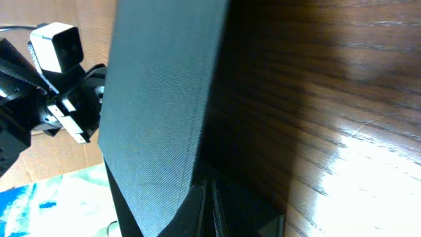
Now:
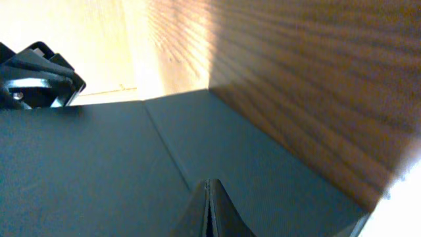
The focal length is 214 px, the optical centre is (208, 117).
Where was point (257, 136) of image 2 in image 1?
hidden
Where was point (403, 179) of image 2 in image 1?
[315, 225]
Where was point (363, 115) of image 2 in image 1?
[284, 172]
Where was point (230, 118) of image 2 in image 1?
hidden
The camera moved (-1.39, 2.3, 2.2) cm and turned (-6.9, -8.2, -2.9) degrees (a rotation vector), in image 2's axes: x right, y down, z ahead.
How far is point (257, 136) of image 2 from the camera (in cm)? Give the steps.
Same point in image 1: hidden, so can't triangulate
Depth: about 18.4 cm
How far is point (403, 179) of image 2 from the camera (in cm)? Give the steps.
Same point in image 1: (315, 225)
Lens distortion: small
Without the rotation = (315, 225) rotated by (6.9, 8.2, 2.9) degrees = (344, 208)
Shift in x = 344 - 403 = -59 px
Pixels from centre = 344 - 208 = 136 px
Depth = (focal length * move right - pixels from centre * move ahead) / shift = (214 * (-1.39) - 136 * 2.2) / (-59) = (-297.46 - 299.2) / (-59) = -596.66 / (-59) = 10.1 cm
